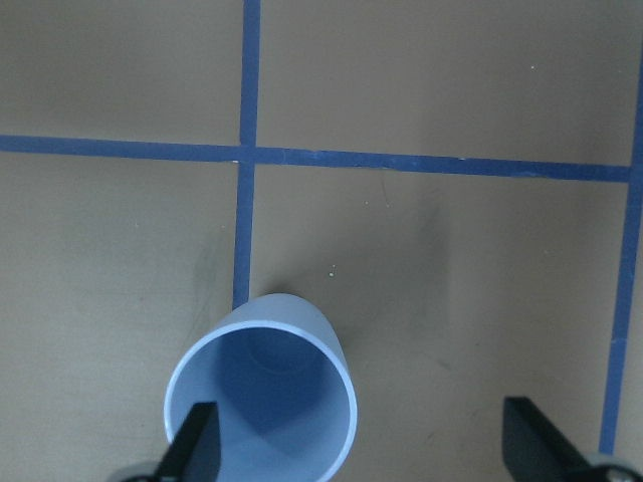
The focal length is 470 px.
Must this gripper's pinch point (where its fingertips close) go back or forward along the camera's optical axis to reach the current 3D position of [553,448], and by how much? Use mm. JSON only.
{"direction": "back", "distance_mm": 46}

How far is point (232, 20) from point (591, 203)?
240 millimetres

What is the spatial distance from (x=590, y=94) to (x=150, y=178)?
0.878ft

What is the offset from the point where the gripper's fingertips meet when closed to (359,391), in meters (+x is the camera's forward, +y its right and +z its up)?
(0.137, 0.011, -0.038)

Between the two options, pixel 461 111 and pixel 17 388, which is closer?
pixel 461 111

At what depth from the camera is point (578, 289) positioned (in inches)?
11.35

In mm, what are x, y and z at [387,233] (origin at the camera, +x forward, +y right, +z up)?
(286, 39, 5)

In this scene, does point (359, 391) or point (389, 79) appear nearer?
point (389, 79)

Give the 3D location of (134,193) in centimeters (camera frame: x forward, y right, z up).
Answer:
(28.4, -11.5, 2.9)

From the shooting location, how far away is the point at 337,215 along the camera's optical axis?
0.285 meters

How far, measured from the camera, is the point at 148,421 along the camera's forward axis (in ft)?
0.985

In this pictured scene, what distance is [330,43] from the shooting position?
0.274m

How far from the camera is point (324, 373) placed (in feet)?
0.907

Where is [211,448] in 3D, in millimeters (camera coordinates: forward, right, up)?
(136, -33, -61)

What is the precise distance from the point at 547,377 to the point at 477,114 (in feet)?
0.554

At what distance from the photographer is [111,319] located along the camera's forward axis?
29.3 centimetres

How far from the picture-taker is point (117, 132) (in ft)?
0.921

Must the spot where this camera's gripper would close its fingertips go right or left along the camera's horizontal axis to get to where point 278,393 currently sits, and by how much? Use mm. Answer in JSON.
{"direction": "left", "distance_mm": 38}

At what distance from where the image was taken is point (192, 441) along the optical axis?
0.119 meters

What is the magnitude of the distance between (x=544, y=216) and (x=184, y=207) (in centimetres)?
21.9

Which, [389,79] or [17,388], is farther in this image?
[17,388]

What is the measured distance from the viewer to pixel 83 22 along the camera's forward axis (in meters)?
0.274

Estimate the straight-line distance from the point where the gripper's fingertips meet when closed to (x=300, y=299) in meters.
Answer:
0.128

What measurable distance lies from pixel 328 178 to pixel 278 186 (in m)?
0.030

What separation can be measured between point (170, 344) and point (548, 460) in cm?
23.5
